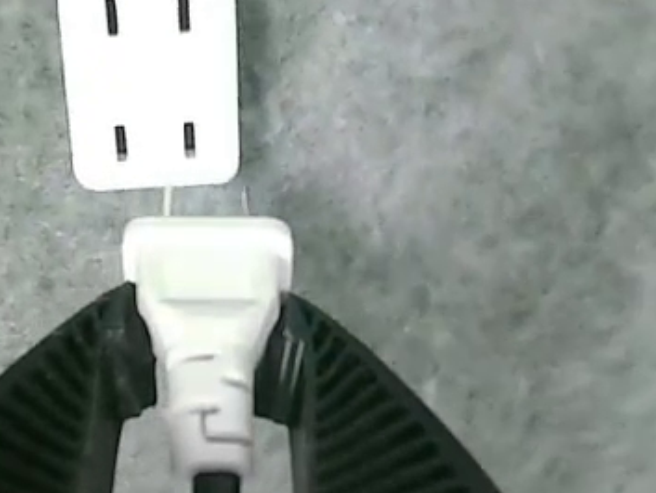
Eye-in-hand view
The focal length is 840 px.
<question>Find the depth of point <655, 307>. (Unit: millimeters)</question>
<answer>206</answer>
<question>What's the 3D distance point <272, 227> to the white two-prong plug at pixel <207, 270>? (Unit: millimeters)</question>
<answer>13</answer>
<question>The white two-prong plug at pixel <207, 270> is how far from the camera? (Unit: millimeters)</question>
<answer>131</answer>
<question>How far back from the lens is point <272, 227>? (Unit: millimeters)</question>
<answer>135</answer>
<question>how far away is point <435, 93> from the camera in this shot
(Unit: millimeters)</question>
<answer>172</answer>
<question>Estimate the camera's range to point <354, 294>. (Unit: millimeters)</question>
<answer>190</answer>
